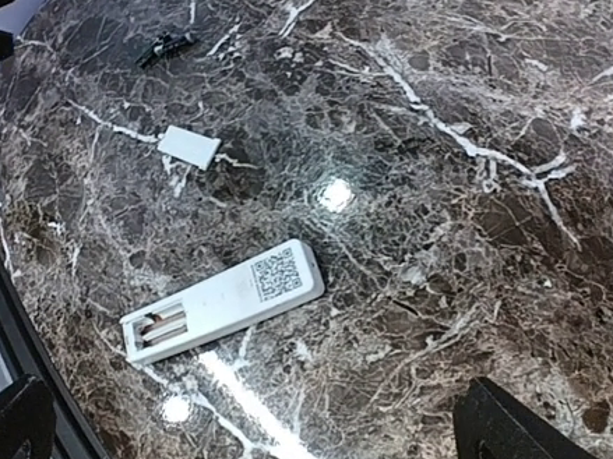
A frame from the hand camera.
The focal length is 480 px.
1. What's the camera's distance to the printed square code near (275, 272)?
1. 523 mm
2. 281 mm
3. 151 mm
2.
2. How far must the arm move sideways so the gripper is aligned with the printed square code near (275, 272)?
11 mm right
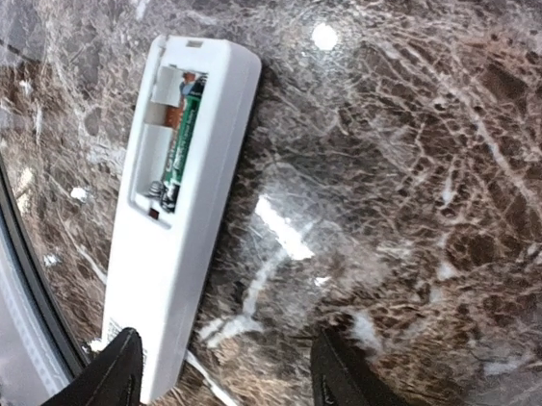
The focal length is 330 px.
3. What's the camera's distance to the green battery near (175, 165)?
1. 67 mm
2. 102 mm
2.
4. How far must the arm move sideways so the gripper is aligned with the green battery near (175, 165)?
17 mm left
